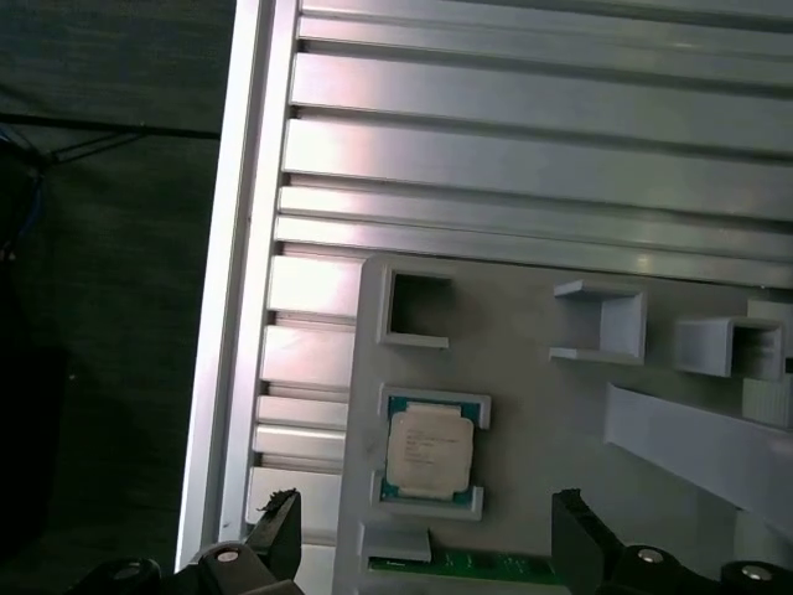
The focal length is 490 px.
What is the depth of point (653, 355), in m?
0.272
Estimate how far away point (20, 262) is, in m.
1.111
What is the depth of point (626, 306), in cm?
24.6
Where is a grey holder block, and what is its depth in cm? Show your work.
Position in the image: (612, 340)
Endpoints: (596, 360), (602, 283)
Size in the image = sqrt((602 - 596)**2 + (360 - 283)**2) = 77 px
Real size ~ 3.7 cm
Depth = focal length * real size / size in the image = 490 * 3.7 / 77 = 23.5 cm
